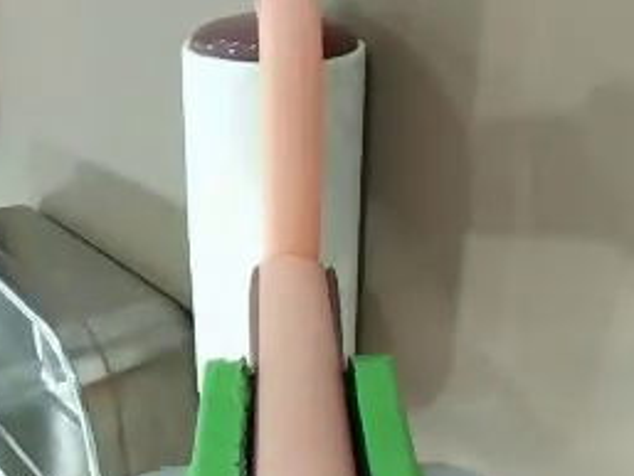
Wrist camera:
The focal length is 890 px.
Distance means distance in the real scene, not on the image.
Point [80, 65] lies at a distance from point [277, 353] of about 231mm.
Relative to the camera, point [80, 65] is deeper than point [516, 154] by 156mm.
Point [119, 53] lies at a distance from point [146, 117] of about 28mm.
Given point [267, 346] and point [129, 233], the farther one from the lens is point [129, 233].
